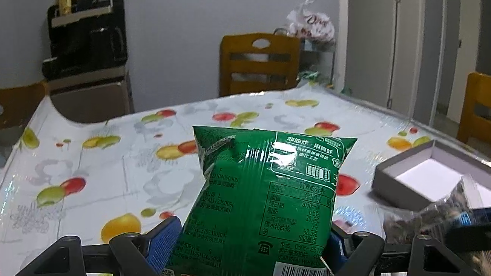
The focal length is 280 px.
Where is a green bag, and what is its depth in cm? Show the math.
Pixel: (255, 232)
Opposite edges: (196, 199), (330, 227)
Size in the image = √((330 − 196)² + (227 − 199)²) = 137 px
Physical size ≈ 6.1 cm
Depth = focal length × physical size ÷ size in the image = 280 × 6.1 ÷ 137 = 12.5 cm
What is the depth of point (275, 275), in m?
0.111
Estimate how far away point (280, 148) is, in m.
0.135
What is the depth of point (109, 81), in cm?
103.1
